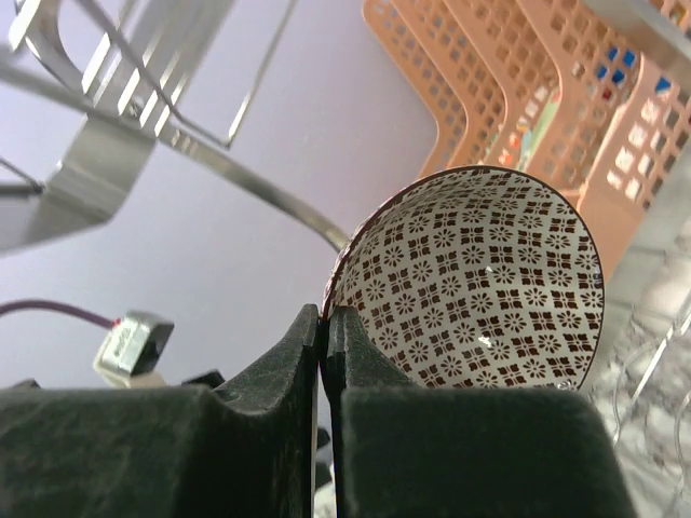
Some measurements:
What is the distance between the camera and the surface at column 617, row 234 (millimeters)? It's 311mm away.
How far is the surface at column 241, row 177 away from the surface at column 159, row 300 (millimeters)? Best guess: 429mm.
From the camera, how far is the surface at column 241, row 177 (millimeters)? The surface at column 241, row 177 sits about 204mm away.
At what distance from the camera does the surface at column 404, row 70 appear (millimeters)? The surface at column 404, row 70 sits about 582mm away.
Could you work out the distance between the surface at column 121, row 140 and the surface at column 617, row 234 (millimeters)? The distance is about 326mm.
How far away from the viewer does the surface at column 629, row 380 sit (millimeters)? That's 301mm.
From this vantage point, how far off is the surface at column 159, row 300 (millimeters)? Approximately 570mm.
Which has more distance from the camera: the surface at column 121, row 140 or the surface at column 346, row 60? The surface at column 346, row 60 is further away.
